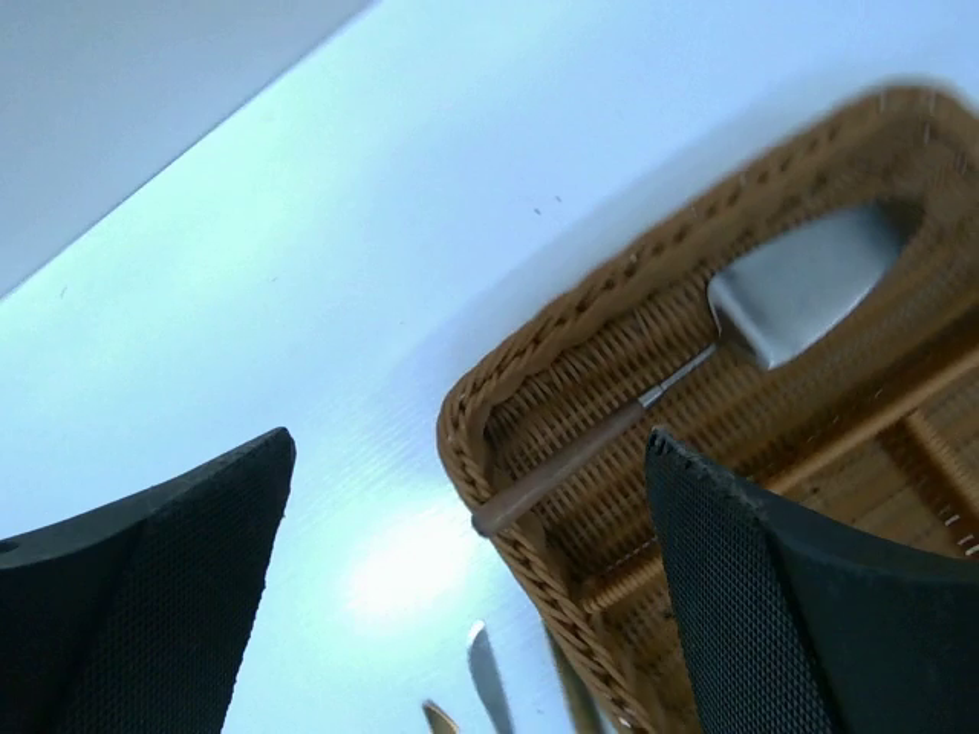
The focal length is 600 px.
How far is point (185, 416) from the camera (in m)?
0.371
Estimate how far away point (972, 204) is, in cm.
28.1
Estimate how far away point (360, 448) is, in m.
0.356
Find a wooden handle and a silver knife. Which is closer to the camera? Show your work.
Wooden handle: at (531, 488), depth ≈ 27.3 cm
Silver knife: at (484, 672), depth ≈ 33.9 cm
Compare the depths: 27.3 < 33.9
Closer to the camera: wooden handle
